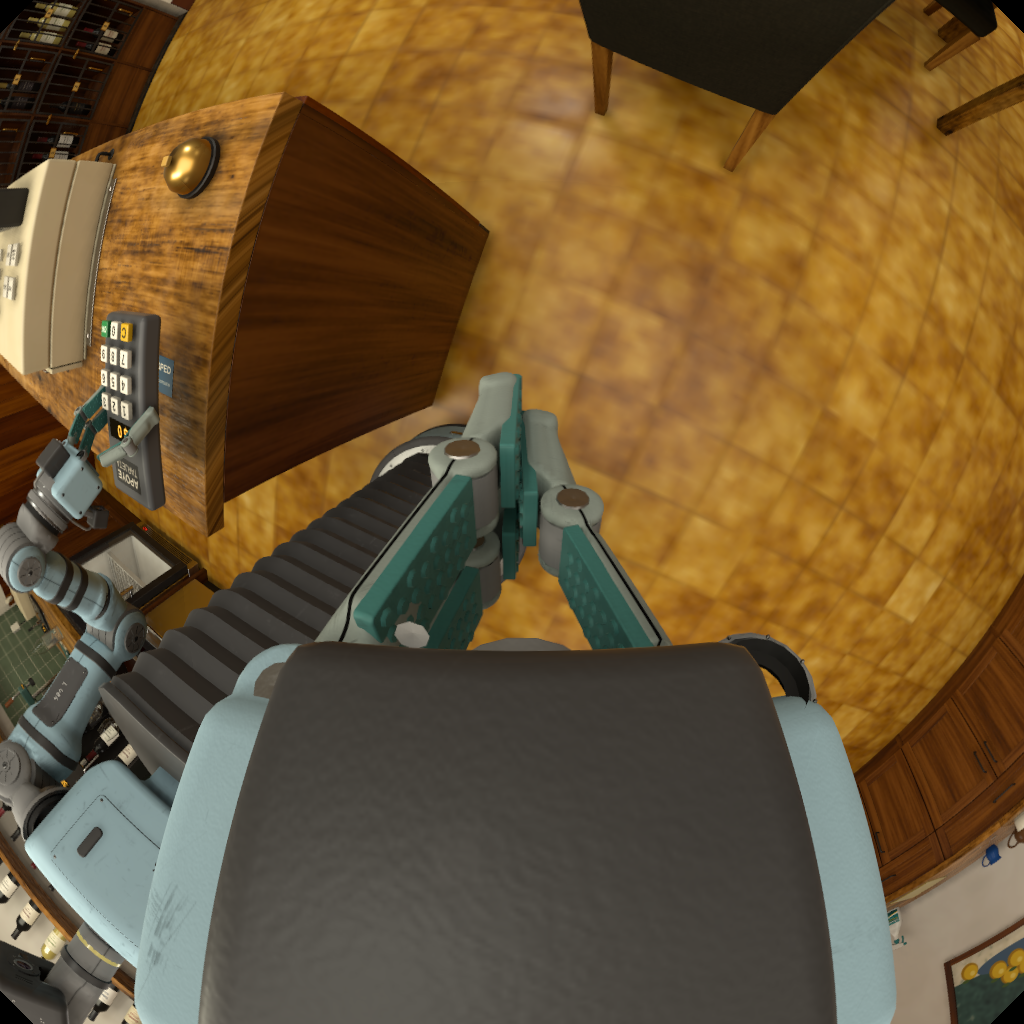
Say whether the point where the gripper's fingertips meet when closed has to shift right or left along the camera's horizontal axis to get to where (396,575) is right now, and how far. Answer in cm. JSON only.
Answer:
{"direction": "left", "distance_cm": 2.0}

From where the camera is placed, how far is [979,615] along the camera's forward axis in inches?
42.47

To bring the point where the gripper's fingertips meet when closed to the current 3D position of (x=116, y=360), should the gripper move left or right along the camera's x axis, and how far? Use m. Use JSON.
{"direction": "left", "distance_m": 0.445}

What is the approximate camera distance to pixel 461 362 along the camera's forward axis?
1.240m

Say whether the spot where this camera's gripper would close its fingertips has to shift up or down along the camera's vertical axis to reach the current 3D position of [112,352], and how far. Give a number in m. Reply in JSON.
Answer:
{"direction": "up", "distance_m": 0.163}

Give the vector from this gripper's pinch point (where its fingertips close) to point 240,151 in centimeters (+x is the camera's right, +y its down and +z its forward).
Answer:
(-32.3, -40.8, 16.2)

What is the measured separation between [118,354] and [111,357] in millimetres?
15

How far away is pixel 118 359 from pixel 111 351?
0.017 meters

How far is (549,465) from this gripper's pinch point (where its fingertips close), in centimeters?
2.4

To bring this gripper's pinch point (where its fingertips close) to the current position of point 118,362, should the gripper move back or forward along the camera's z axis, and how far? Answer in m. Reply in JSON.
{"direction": "forward", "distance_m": 0.175}

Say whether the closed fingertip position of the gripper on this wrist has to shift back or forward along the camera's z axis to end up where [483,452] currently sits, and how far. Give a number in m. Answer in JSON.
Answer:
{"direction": "back", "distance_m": 0.043}

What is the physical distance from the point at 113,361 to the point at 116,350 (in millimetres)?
15

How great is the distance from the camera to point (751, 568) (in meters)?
1.287

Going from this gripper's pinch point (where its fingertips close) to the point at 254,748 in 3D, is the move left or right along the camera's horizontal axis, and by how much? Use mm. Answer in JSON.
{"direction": "left", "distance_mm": 17}

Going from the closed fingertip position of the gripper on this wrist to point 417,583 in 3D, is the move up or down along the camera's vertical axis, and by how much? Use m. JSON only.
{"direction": "down", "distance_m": 0.029}

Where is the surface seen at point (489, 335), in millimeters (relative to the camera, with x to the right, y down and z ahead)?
(-67, -529, 1190)

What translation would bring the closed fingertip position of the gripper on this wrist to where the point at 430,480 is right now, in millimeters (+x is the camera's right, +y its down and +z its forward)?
(-195, -57, 854)

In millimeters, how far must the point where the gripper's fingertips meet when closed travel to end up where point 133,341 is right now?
477

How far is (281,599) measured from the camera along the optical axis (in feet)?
1.697

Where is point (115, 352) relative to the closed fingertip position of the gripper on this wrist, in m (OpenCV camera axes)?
(-0.444, -0.160, 0.167)
